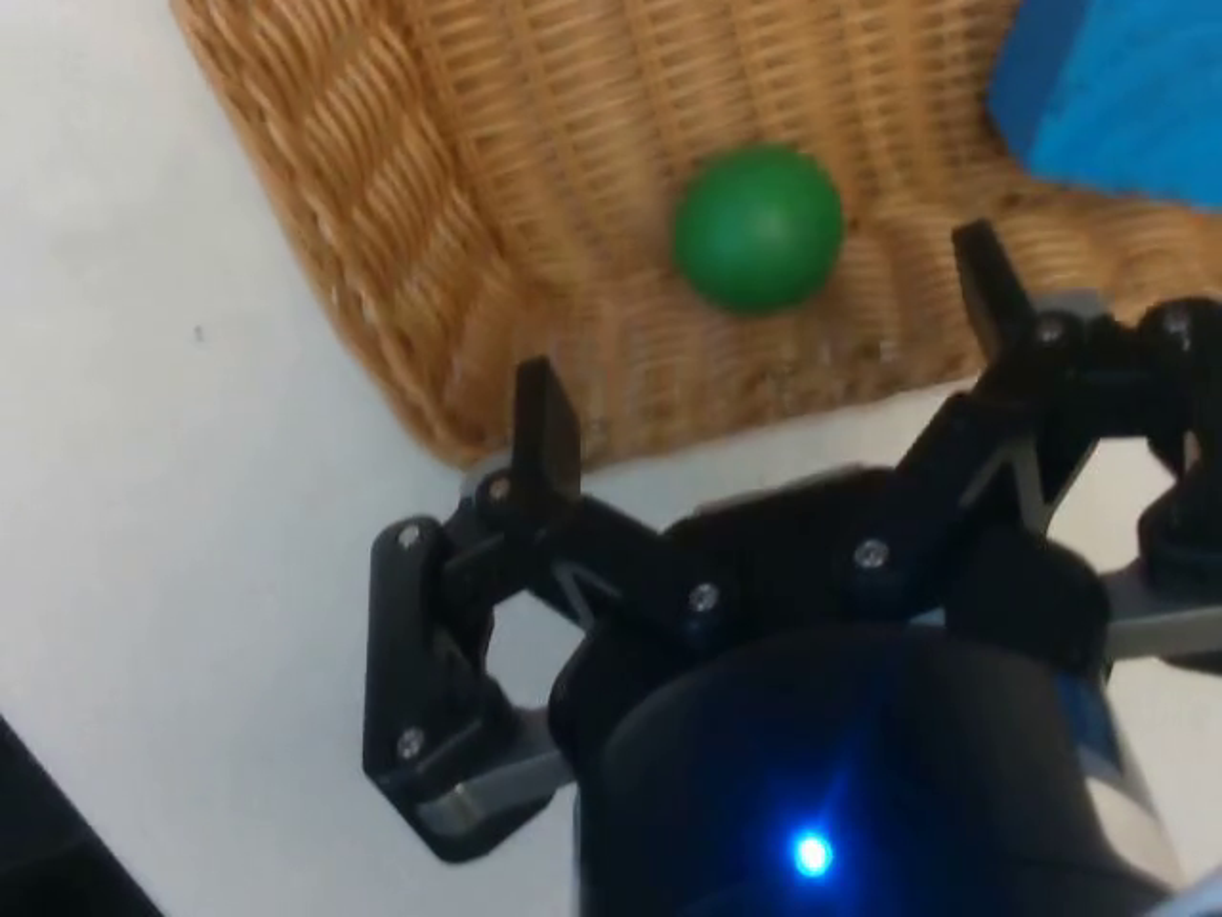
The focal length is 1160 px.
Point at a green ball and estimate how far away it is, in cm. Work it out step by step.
Position in the image: (760, 218)
Endpoints: (674, 229), (842, 229)
Size in the image = 842 - 674 = 168 px
Physical size ≈ 4.4 cm
Distance from the camera = focal length × physical size / size in the image = 1160 × 4.4 / 168 = 30.4 cm
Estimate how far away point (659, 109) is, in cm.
31.1
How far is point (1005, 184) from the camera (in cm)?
31.1
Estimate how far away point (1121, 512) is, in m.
0.380
